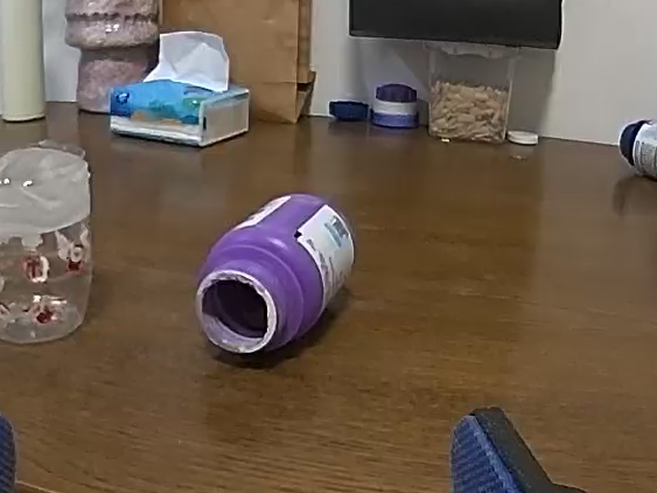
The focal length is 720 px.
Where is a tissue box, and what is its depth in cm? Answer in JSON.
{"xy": [180, 110], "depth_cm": 79.2}
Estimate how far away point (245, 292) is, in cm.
34.9
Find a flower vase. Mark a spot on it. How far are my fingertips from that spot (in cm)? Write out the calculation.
Where the fingertips would meet: at (242, 413), depth ≈ 12.9 cm
Flower vase: at (109, 22), depth ≈ 94.7 cm
Ahead = object depth - fingertip depth = 94.7 - 12.9 = 81.8 cm
Right of the fingertips ≈ -17.5 cm
Down from the fingertips ≈ -29.8 cm
Straight-line distance = √(ahead² + right² + down²) = √(81.8² + (-17.5)² + (-29.8)²) = 88.8 cm
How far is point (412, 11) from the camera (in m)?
0.812
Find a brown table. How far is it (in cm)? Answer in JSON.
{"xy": [536, 362], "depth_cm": 34.6}
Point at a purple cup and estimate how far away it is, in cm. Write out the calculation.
Location: (274, 277)
Edge pixels: (227, 231), (320, 323)
Apparent size = √((320 - 227)² + (323 - 231)²) = 131 px
Physical size ≈ 6.5 cm
Depth = focal length · physical size / apparent size = 720 · 6.5 / 131 = 35.7 cm
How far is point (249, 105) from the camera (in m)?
0.955
